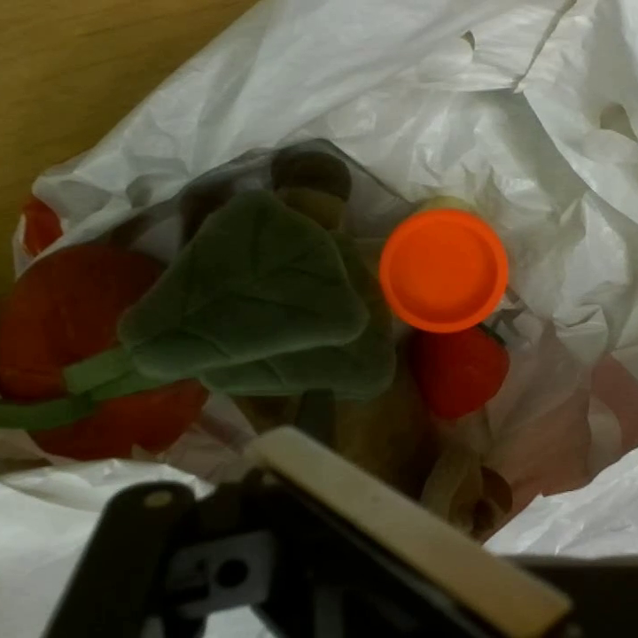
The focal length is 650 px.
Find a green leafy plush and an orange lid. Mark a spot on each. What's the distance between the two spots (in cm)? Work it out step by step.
Green leafy plush: at (253, 299), depth ≈ 21.3 cm
Orange lid: at (442, 268), depth ≈ 25.9 cm
Difference across the image ≈ 6.7 cm
Depth difference = 25.9 - 21.3 = 4.6 cm
Straight-line distance = √(difference across the image² + depth difference²) = √(6.7² + 4.6²) = 8.1 cm
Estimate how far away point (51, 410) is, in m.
0.223
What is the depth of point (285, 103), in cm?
23.6
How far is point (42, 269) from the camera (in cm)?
24.4
